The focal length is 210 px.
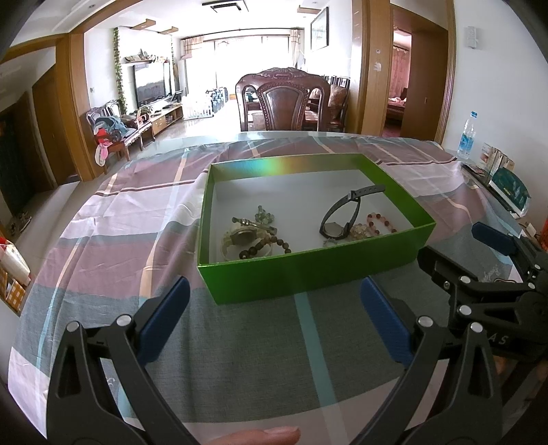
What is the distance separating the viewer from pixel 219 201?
0.357m

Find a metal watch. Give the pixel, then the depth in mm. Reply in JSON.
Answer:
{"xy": [241, 236], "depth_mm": 257}

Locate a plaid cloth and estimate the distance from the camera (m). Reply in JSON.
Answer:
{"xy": [113, 219], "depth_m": 0.326}

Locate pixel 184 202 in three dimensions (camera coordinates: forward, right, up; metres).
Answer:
(0.341, -0.155, 0.025)

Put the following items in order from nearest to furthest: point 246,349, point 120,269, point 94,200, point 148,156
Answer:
1. point 246,349
2. point 120,269
3. point 94,200
4. point 148,156

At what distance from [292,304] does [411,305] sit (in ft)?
0.486

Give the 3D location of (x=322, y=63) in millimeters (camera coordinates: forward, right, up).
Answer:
(3047, 893, 2844)

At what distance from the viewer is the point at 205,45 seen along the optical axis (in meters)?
3.908

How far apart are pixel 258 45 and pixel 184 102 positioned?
2.440 metres

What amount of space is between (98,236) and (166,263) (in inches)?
7.38

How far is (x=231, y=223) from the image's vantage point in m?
0.314

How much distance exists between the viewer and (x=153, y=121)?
3.016 meters

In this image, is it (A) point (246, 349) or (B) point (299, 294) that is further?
(B) point (299, 294)

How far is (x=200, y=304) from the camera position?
21.3 centimetres

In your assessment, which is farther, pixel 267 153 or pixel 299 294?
pixel 267 153

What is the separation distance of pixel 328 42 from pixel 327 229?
379.0 centimetres

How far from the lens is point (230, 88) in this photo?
465.3cm

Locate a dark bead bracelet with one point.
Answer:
[265,245]

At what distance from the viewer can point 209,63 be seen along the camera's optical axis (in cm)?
419.9

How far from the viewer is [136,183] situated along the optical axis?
1.408 feet
